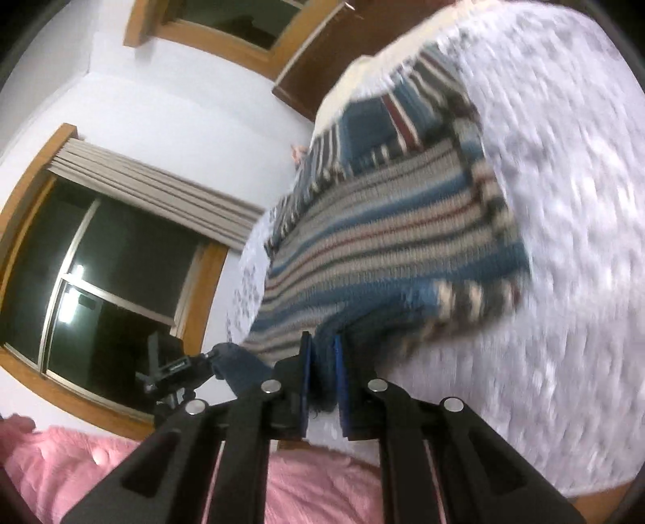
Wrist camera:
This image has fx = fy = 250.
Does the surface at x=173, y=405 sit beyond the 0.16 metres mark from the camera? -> Yep.
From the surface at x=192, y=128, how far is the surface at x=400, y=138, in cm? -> About 197.5 centimetres.
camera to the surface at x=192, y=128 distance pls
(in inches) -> About 60.8 inches.
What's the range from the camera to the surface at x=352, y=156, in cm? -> About 33.8 centimetres.
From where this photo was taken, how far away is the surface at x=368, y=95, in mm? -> About 388 millimetres.
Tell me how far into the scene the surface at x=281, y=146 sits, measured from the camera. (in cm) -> About 212.5 centimetres.
